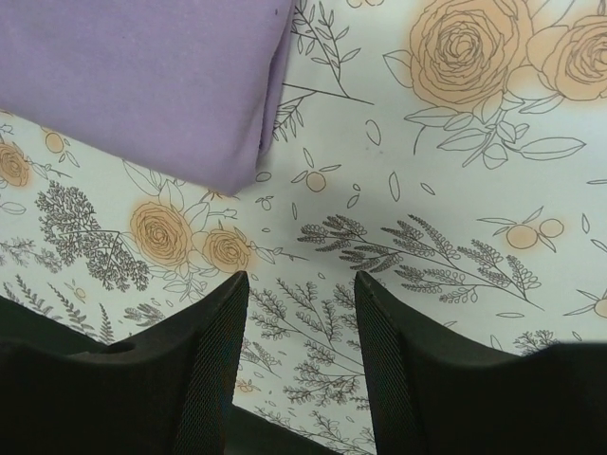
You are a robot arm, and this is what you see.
Q: is pixel <50, 338> more distant from the lens than pixel <291, 88>
A: yes
Q: is pixel <201, 282> more distant from the lens than pixel <530, 114>
A: yes
Q: is pixel <369, 313> more distant from the lens than pixel <115, 118>
A: no
